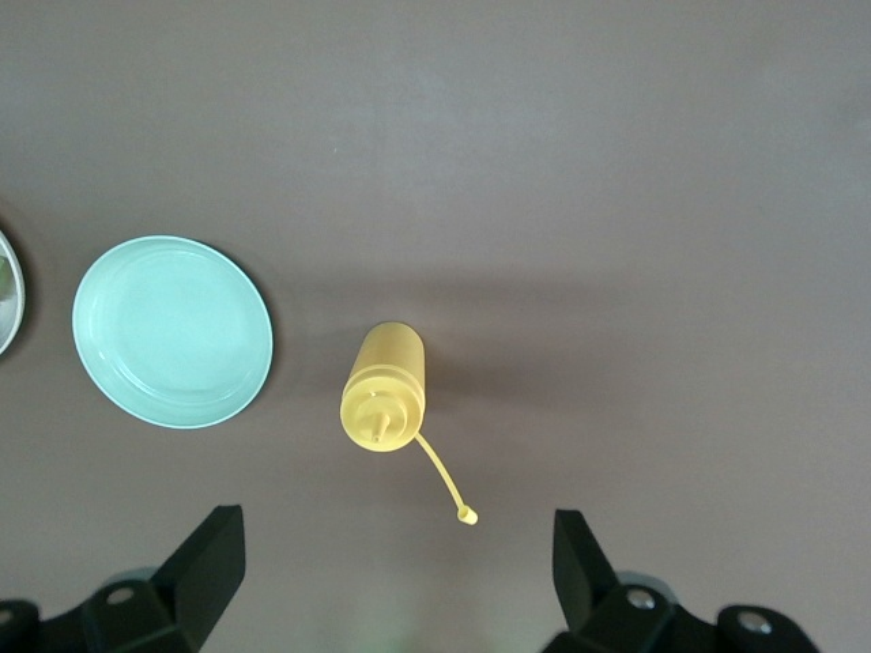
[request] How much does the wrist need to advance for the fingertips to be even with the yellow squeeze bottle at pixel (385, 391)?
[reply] About 0.224 m along the axis.
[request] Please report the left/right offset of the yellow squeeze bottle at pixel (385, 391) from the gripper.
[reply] Maybe 0.026 m left.
